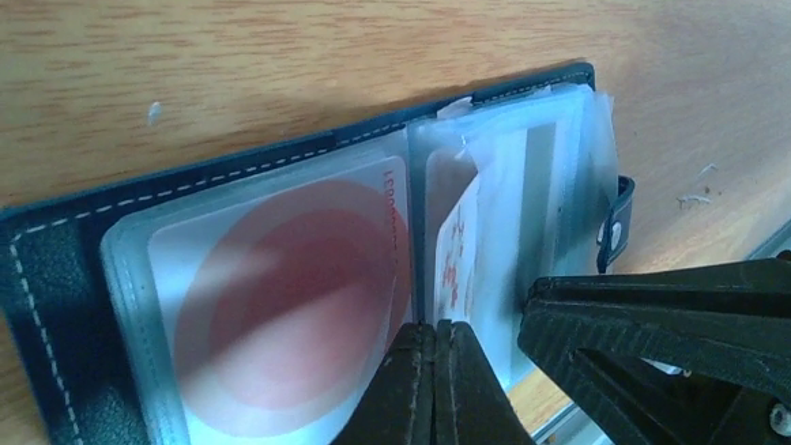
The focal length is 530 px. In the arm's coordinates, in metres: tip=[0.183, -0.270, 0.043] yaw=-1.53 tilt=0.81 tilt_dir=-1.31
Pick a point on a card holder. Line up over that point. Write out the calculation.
Card holder: at (79, 283)
Going straight down, the gripper lands at: (346, 297)
Error right in the image ≈ -0.045 m
Error up in the image ≈ 0.019 m
Image right, in the arm's axes = (cos(yaw), sin(yaw)) = (cos(-1.53), sin(-1.53)) = (0.041, -0.999)
Image up, in the arm's axes = (-sin(yaw), cos(yaw)) = (0.999, 0.041)
Move = error right · image right + error up · image up = -0.045 · (0.041, -0.999) + 0.019 · (0.999, 0.041) = (0.017, 0.046) m
Target = tip + move = (0.183, -0.270) + (0.017, 0.046) = (0.200, -0.224) m
Distance to move = √(0.017² + 0.046²) = 0.049 m
Already lined up (within 0.02 m)? 0.049 ≥ 0.02, so no
